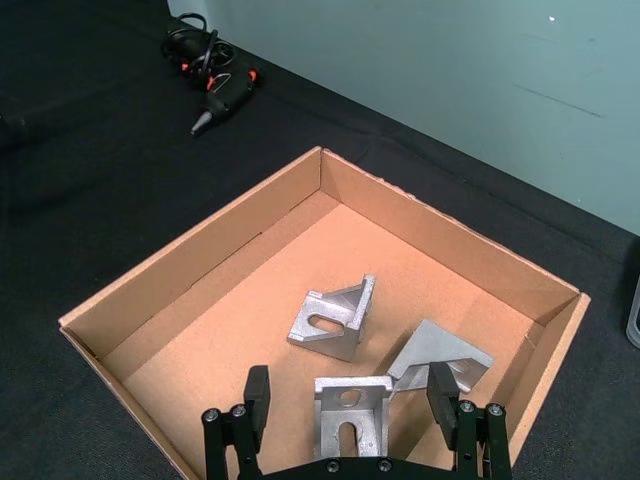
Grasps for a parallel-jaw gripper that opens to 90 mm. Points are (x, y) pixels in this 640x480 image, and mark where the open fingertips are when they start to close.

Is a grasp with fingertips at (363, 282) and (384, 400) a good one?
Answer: No

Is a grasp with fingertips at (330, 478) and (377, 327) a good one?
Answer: No

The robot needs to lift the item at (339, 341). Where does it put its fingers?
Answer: [[308, 383], [364, 270]]

